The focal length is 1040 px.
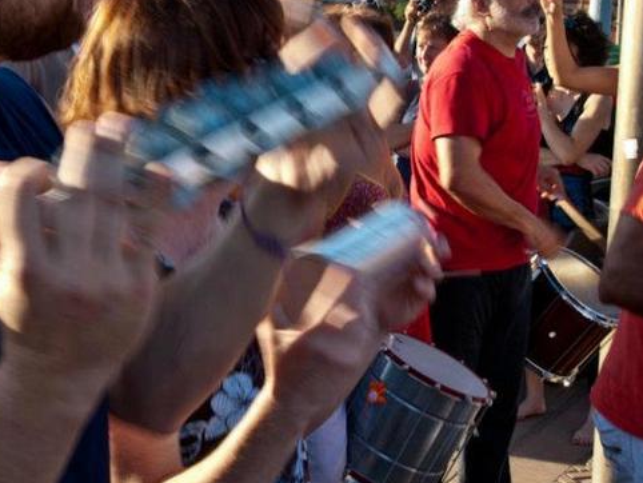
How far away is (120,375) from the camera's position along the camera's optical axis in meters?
1.70

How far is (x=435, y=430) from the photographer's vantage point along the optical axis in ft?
11.9

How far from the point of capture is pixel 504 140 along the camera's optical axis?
14.1 ft

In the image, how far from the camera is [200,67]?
1.76 metres

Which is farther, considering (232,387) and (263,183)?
(232,387)

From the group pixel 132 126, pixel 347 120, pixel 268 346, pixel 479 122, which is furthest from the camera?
pixel 479 122

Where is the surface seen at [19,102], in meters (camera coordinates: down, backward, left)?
(-0.23, -1.72, 0.50)

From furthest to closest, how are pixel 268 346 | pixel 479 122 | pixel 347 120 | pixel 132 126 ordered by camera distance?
pixel 479 122, pixel 268 346, pixel 347 120, pixel 132 126

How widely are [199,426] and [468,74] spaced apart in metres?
2.57

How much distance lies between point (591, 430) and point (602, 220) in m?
1.29

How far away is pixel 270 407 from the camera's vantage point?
1.54m

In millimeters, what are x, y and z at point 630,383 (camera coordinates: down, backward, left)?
(390, -2888, -849)

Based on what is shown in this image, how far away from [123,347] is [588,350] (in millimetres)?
4028

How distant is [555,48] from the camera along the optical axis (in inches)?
202

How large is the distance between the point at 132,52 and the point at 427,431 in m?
2.17

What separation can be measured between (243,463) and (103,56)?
2.53 feet

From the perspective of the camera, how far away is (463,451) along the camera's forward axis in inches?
184

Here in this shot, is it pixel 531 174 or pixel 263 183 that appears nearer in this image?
pixel 263 183

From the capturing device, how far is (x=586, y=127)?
6.22 meters

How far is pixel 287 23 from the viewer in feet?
5.58

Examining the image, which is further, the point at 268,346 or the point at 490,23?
the point at 490,23

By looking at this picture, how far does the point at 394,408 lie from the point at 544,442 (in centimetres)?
250

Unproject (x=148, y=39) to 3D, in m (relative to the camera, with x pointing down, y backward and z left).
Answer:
(-0.36, -1.84, 0.31)
